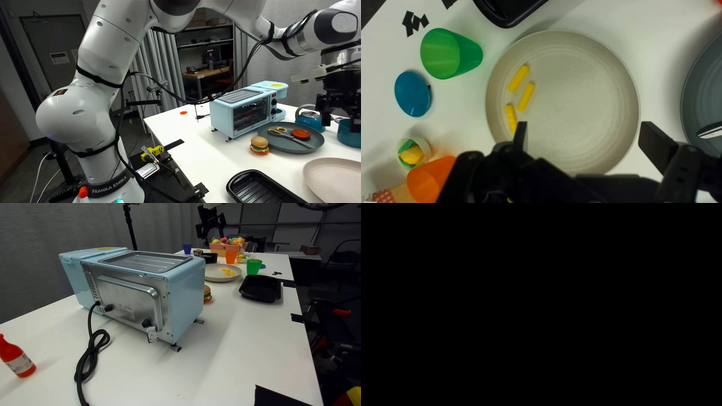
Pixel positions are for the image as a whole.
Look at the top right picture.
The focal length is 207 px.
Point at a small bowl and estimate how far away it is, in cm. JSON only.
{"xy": [427, 149], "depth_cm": 43.7}
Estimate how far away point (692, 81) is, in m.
0.27
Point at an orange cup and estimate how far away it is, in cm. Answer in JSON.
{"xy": [427, 180], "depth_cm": 38.6}
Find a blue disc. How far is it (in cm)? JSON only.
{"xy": [412, 94], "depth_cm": 44.0}
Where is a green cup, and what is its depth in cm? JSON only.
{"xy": [469, 56], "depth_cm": 33.5}
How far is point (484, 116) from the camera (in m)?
0.41
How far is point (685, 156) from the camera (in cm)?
10.5
